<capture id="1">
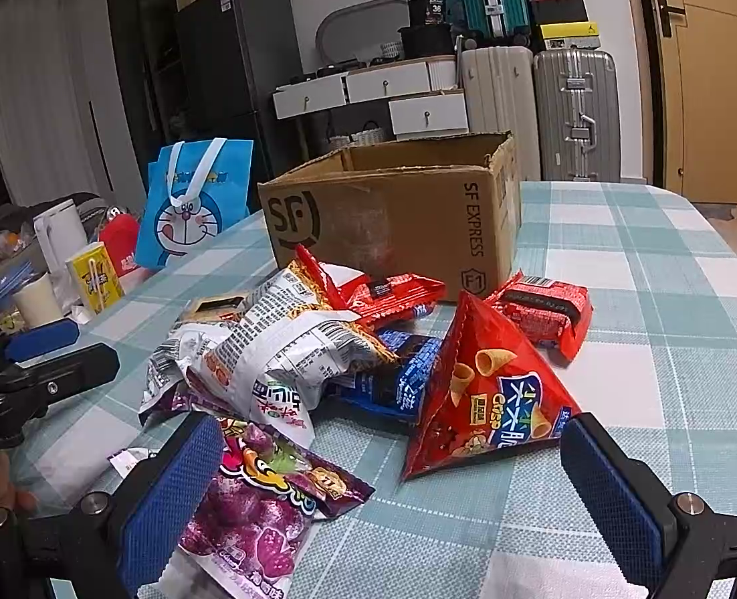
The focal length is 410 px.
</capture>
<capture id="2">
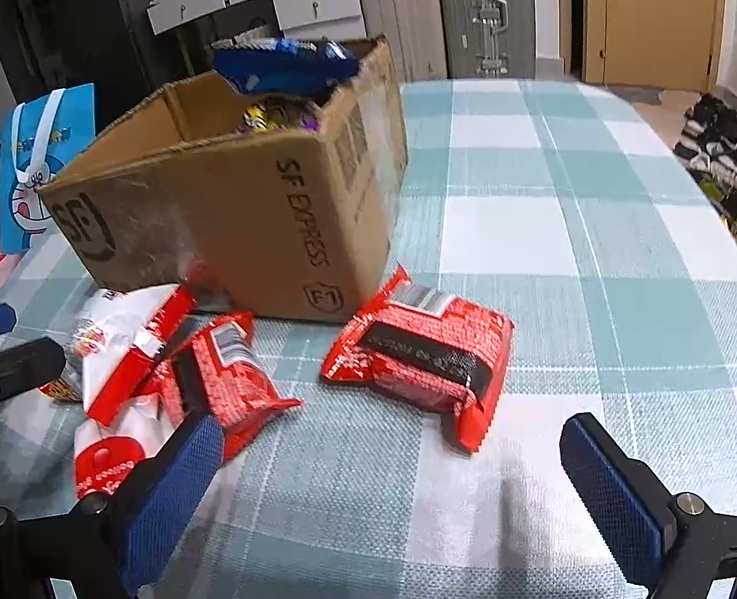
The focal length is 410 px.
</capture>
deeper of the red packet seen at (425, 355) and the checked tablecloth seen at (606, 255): The checked tablecloth
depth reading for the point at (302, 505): 0.162 meters
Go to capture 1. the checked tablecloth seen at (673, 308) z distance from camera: 0.266 meters
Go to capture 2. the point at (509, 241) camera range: 0.254 meters
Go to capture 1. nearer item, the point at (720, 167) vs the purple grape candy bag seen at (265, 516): The purple grape candy bag seen at (265, 516)
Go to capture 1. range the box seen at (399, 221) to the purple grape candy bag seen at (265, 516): 0.236 meters
